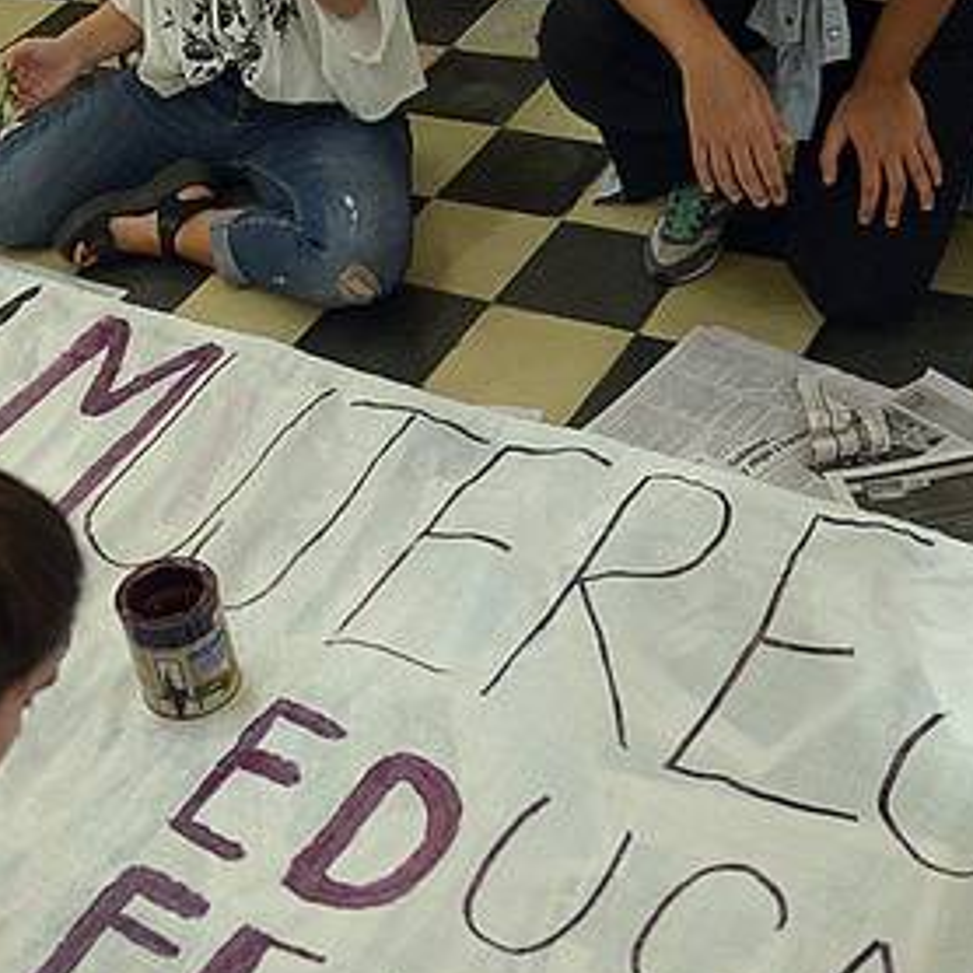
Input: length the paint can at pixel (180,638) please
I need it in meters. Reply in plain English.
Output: Roughly 0.14m at its longest.
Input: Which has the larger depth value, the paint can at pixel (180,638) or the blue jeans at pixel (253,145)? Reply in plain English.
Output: The blue jeans is the more distant one.
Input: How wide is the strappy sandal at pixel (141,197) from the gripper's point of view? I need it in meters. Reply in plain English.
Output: Close to 0.09m.
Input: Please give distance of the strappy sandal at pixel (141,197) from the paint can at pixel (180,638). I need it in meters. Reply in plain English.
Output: Roughly 0.85m in a straight line.
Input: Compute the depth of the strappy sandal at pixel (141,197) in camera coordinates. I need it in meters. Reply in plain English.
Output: That's 2.54m.
